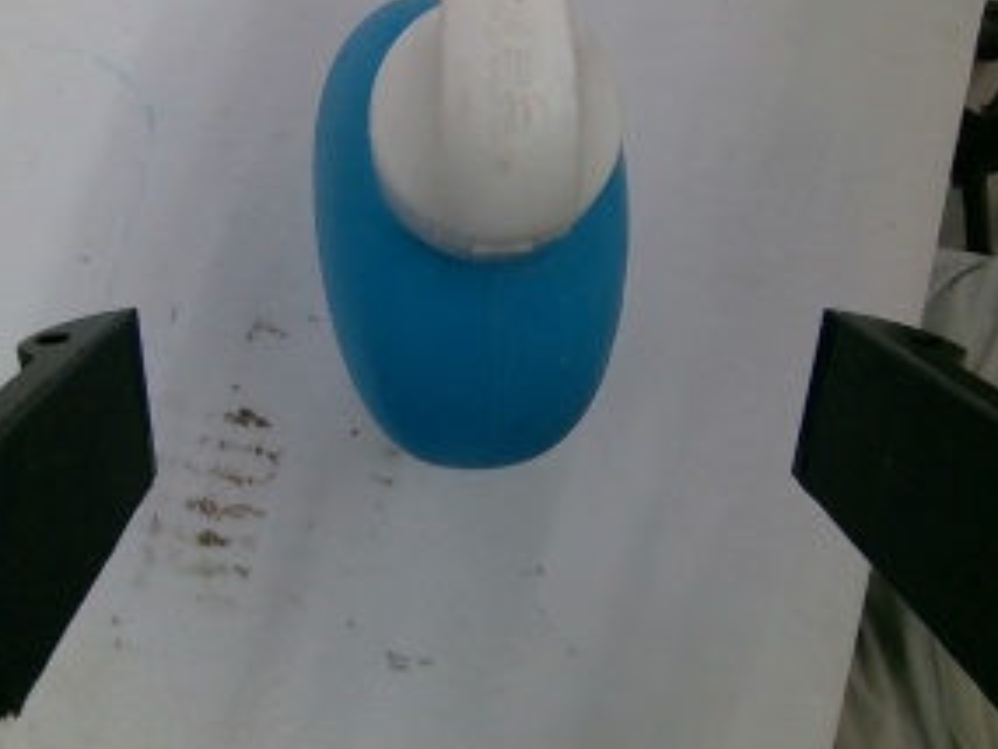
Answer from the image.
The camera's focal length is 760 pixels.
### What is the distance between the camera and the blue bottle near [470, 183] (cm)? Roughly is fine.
Roughly 9 cm from the viewpoint.

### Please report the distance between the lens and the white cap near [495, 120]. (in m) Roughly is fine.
The depth is 0.09 m.

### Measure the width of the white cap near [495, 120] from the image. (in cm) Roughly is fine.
The white cap near [495, 120]: about 3 cm.

